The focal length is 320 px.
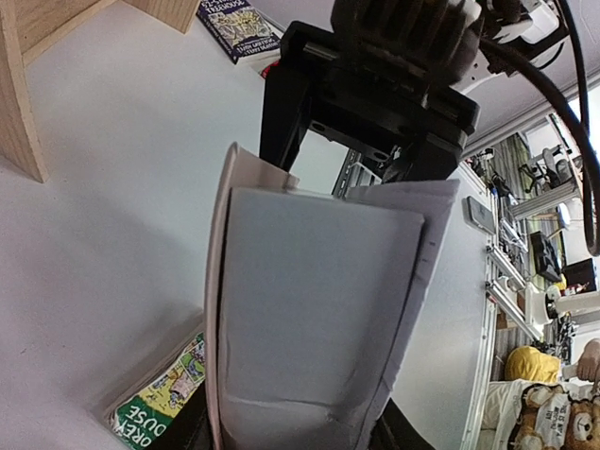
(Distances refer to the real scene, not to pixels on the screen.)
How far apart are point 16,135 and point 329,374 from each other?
369 mm

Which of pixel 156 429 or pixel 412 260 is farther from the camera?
pixel 156 429

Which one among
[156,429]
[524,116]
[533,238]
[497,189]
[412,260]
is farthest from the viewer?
[533,238]

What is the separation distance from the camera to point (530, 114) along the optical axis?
64.8 cm

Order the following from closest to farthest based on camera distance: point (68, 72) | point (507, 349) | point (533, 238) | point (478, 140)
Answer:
point (68, 72), point (478, 140), point (507, 349), point (533, 238)

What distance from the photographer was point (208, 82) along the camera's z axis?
1.673 ft

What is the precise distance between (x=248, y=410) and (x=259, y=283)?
1.35 inches

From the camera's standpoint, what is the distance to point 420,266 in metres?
0.061

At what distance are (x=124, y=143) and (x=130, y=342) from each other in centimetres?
27.0

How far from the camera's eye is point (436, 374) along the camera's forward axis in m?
0.572

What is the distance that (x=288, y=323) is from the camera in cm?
6.4

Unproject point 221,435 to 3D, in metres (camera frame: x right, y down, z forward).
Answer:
(-0.020, 0.056, 0.071)

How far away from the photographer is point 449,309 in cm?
65.3

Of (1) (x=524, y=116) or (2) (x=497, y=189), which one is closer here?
(1) (x=524, y=116)

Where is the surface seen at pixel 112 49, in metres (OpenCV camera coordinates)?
(-0.316, -0.297, 0.426)

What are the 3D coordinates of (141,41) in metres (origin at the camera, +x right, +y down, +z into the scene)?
(-0.282, -0.327, 0.461)

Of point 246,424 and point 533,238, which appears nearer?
point 246,424

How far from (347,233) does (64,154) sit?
44.2 centimetres

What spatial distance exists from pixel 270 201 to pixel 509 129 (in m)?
0.885

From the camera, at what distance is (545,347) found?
2.503 meters

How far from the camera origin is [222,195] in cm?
6.2

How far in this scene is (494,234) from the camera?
868mm
